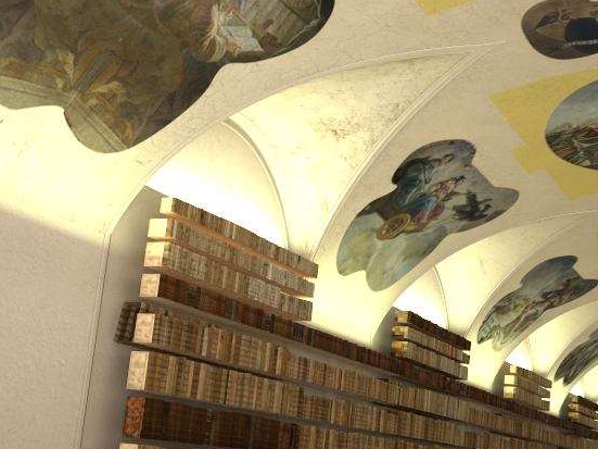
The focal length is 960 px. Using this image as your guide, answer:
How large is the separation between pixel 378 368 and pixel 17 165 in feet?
28.9

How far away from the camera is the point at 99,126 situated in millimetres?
11010

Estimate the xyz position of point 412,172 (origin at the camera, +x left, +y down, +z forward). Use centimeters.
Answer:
(-185, -84, 1558)

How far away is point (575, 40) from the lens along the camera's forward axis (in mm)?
12602

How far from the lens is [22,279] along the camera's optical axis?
10.5m

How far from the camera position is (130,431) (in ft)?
37.6

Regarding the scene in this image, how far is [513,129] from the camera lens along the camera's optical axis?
1521 cm

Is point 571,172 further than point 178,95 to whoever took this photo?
Yes

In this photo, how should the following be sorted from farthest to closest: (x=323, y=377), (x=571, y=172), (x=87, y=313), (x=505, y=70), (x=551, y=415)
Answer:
(x=551, y=415), (x=571, y=172), (x=323, y=377), (x=505, y=70), (x=87, y=313)

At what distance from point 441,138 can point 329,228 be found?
2282 millimetres

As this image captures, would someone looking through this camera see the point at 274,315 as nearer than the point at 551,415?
Yes

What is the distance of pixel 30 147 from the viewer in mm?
10459

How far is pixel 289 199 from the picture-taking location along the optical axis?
51.2 feet

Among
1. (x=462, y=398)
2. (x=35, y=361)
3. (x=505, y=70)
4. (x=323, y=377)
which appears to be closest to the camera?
(x=35, y=361)

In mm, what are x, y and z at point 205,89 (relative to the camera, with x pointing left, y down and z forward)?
(1096, -1588, 11678)

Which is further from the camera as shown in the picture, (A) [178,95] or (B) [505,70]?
(B) [505,70]

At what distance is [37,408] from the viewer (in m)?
10.7

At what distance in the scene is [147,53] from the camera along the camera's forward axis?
10.8m

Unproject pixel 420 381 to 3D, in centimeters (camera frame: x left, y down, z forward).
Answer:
(-245, 315, 1914)

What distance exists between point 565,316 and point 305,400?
49.6 feet

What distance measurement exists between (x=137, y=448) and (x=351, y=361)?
608cm

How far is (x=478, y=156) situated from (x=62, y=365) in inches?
311

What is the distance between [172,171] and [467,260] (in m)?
10.1
